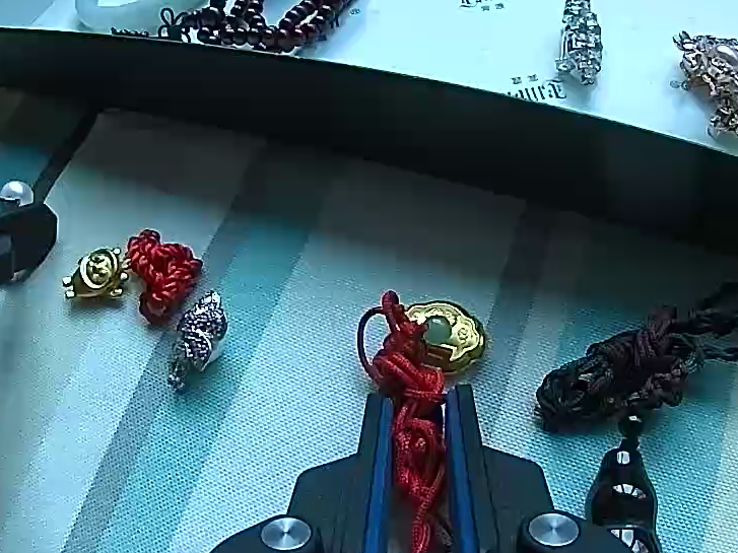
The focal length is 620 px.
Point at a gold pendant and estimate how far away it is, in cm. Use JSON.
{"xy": [447, 335], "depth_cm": 13.2}
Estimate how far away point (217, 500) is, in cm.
12.4
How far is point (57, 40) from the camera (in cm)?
16.1
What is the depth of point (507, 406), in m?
0.13
